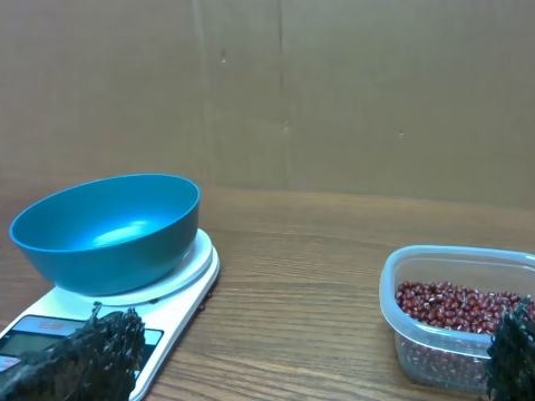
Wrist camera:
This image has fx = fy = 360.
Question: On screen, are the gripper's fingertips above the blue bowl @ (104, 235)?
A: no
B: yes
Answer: A: no

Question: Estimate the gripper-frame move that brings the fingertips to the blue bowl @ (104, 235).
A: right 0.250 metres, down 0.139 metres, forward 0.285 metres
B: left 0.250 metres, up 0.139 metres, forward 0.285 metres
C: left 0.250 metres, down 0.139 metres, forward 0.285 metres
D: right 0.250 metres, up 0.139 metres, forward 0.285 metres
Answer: C: left 0.250 metres, down 0.139 metres, forward 0.285 metres

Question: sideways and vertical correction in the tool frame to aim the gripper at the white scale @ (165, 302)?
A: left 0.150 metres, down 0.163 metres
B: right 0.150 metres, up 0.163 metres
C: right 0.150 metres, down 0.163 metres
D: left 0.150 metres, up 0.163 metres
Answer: A: left 0.150 metres, down 0.163 metres

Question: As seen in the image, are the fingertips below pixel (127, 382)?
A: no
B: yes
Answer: A: no

